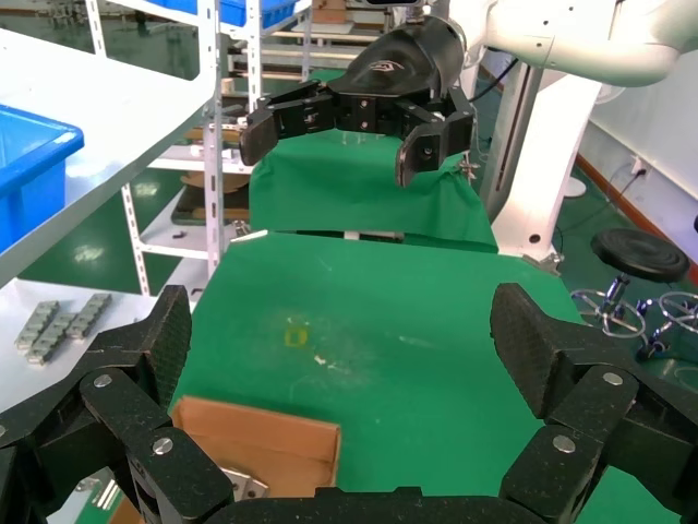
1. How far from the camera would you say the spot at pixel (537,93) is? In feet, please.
5.5 feet.
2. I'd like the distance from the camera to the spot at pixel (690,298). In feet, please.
7.2 feet.
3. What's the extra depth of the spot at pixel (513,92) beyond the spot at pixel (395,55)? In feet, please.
4.6 feet.
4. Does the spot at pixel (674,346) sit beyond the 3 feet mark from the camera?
Yes.
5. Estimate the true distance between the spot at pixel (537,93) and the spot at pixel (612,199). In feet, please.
5.9 feet.
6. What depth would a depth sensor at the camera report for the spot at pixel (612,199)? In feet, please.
10.3 feet.
